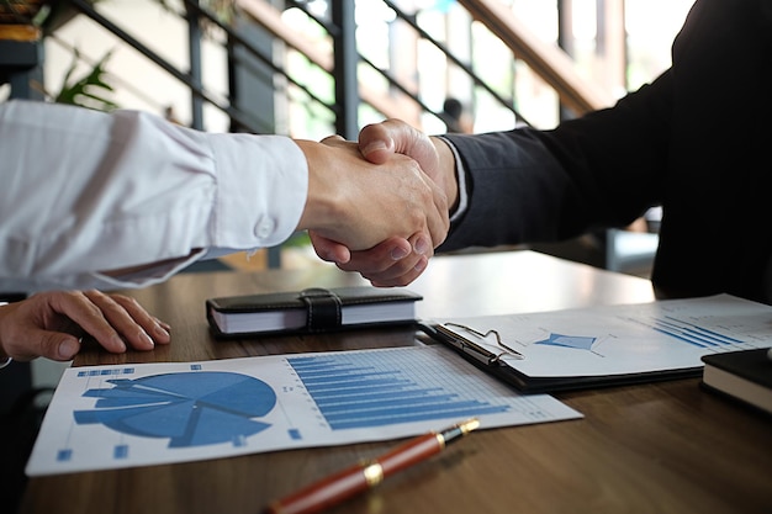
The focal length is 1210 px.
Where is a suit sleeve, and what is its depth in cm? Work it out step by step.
Location: (565, 174)
Edge pixels: (439, 248), (666, 134)
Span in the image = √((666 - 439)² + (248 - 134)²) = 254 px
Real span ≈ 23.2 cm
Distance from the camera = focal length × real span / span in the image = 1210 × 23.2 / 254 = 110.5 cm
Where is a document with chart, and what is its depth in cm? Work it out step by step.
Location: (268, 404)
Edge pixels: (41, 429), (579, 414)
Span in the image = √((579 - 41)² + (429 - 414)²) = 538 px
Real span ≈ 30.0 cm
Distance from the camera = focal length × real span / span in the image = 1210 × 30.0 / 538 = 67.5 cm
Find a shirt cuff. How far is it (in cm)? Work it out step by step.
Location: (459, 183)
Edge pixels: (447, 138), (461, 216)
Span in the image = √((461 - 447)² + (216 - 138)²) = 79 px
Real span ≈ 6.6 cm
Distance from the camera = focal length × real span / span in the image = 1210 × 6.6 / 79 = 101.1 cm
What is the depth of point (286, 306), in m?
0.845
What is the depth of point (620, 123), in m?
1.127
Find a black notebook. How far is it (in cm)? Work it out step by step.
Location: (310, 311)
Edge pixels: (209, 316), (421, 298)
Span in the image = √((421 - 209)² + (316 - 298)²) = 213 px
Real span ≈ 15.0 cm
Distance from the camera = focal length × real span / span in the image = 1210 × 15.0 / 213 = 85.2 cm
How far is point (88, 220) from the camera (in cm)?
65.2
